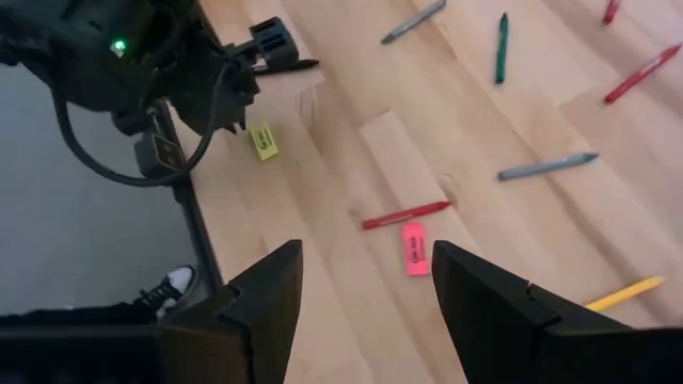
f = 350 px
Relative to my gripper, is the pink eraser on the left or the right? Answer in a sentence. It's right for the pink eraser.
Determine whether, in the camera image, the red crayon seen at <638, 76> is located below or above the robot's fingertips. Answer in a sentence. The red crayon seen at <638, 76> appears above the robot's fingertips in the camera image.
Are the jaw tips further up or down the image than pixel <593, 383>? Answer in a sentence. In the image, the jaw tips appear further up.
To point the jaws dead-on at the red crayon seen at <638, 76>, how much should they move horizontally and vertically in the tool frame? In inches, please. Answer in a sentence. Translate 11 in to the right and 2 in up.
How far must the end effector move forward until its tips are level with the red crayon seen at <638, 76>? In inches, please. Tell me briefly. 10 in from the fingertips.
